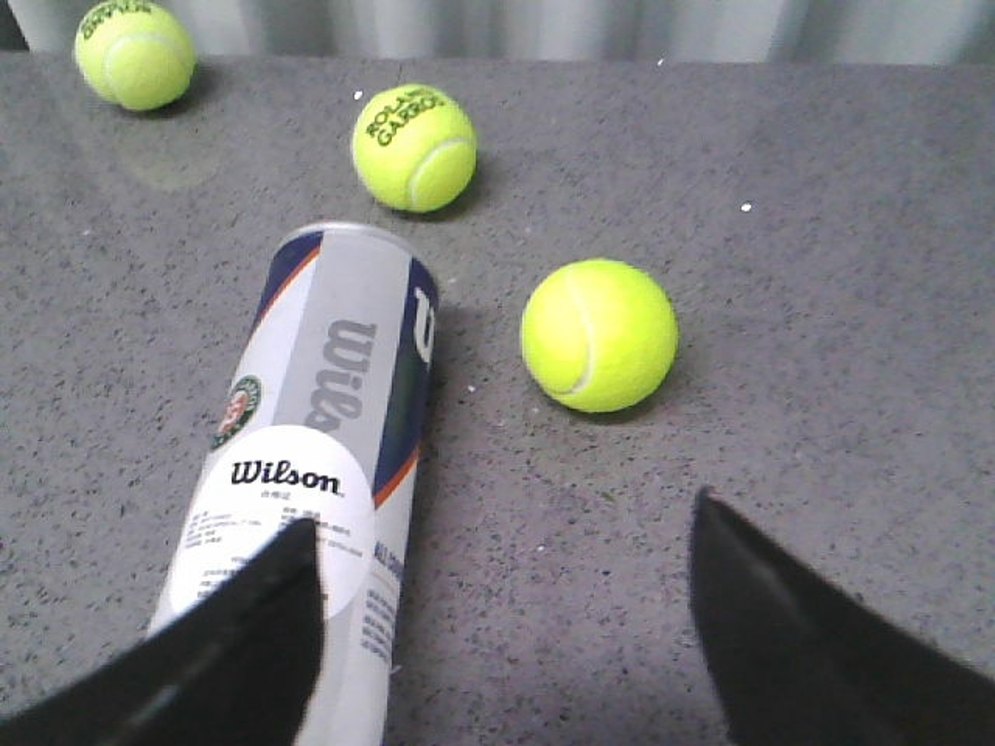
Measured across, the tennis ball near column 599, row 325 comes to 66 mm.
